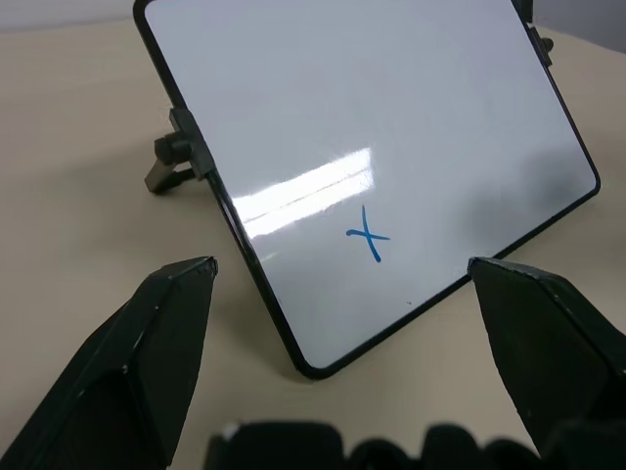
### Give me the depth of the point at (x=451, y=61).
26 cm

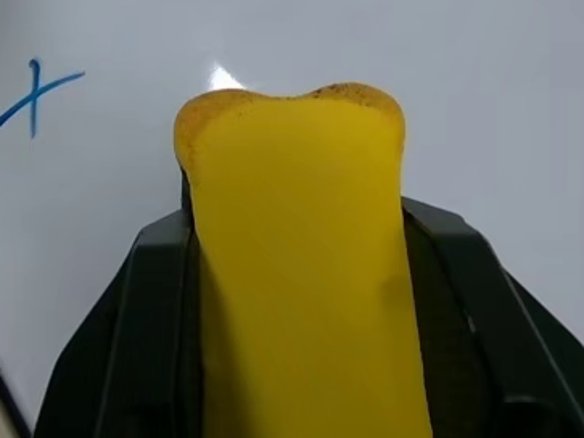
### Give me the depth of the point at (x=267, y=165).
9 cm

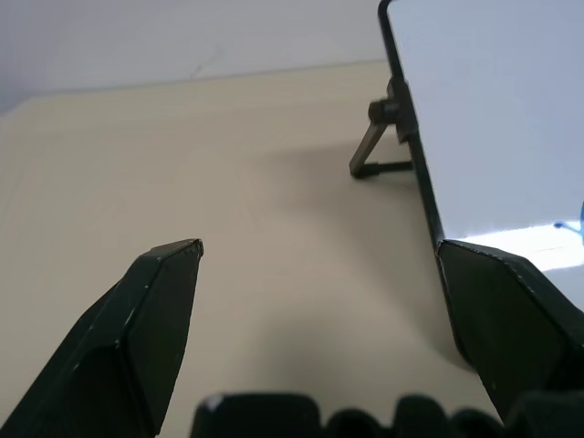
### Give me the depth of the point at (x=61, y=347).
6 cm

